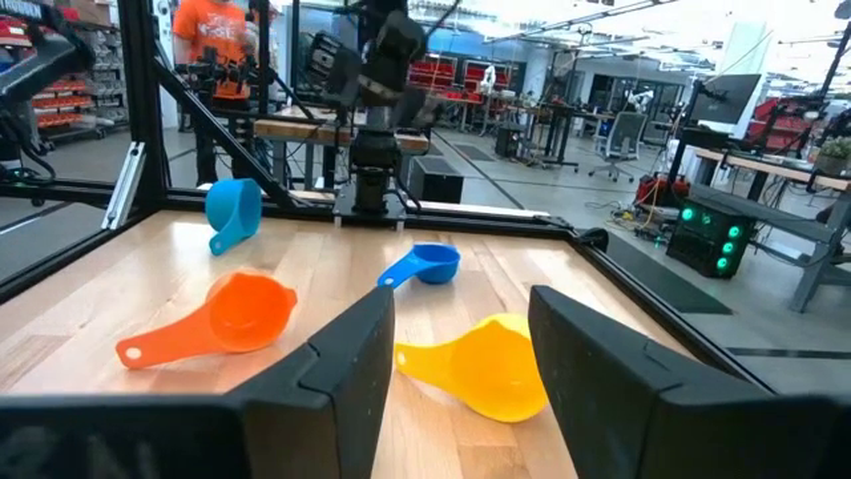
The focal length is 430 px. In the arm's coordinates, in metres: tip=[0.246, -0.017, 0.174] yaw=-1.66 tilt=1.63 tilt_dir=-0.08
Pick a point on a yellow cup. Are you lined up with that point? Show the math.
Yellow cup: pixel (480, 366)
Spot straight below the gripper: below the picture
Error right in the picture ≈ 0.051 m
Error up in the picture ≈ 0.204 m
Picture right, in the arm's axes = (cos(yaw), sin(yaw)) = (cos(-1.66), sin(-1.66)) = (-0.089, -0.996)
Picture up, in the arm's axes = (-sin(yaw), cos(yaw)) = (0.996, -0.089)
Move = error right × picture right + error up × picture up = 0.051 × (-0.089, -0.996) + 0.204 × (0.996, -0.089) = (0.199, -0.069) m
New position = tip + move = (0.246, -0.017) + (0.199, -0.069) = (0.445, -0.086) m
Distance to move = √(0.199² + (-0.069)²) = 0.211 m
Lined up (within 0.02 m)? 0.211 ≥ 0.02, so no
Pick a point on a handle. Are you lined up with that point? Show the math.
Handle: pixel (181, 339)
Spot straight below the gripper: below the picture
Error right in the picture ≈ -0.198 m
Error up in the picture ≈ 0.220 m
Picture right, in the arm's axes = (cos(yaw), sin(yaw)) = (cos(-1.66), sin(-1.66)) = (-0.089, -0.996)
Picture up, in the arm's axes = (-sin(yaw), cos(yaw)) = (0.996, -0.089)
Move = error right × picture right + error up × picture up = -0.198 × (-0.089, -0.996) + 0.220 × (0.996, -0.089) = (0.237, 0.178) m
New position = tip + move = (0.246, -0.017) + (0.237, 0.178) = (0.483, 0.161) m
Distance to move = √(0.237² + 0.178²) = 0.296 m
Lined up (within 0.02 m)? 0.296 ≥ 0.02, so no
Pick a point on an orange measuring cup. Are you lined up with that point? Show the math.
Orange measuring cup: pixel (237, 323)
Spot straight below the gripper: below the picture
Error right in the picture ≈ -0.164 m
Error up in the picture ≈ 0.250 m
Picture right, in the arm's axes = (cos(yaw), sin(yaw)) = (cos(-1.66), sin(-1.66)) = (-0.089, -0.996)
Picture up, in the arm's axes = (-sin(yaw), cos(yaw)) = (0.996, -0.089)
Move = error right × picture right + error up × picture up = -0.164 × (-0.089, -0.996) + 0.250 × (0.996, -0.089) = (0.264, 0.141) m
New position = tip + move = (0.246, -0.017) + (0.264, 0.141) = (0.510, 0.124) m
Distance to move = √(0.264² + 0.141²) = 0.299 m
Lined up (within 0.02 m)? 0.299 ≥ 0.02, so no
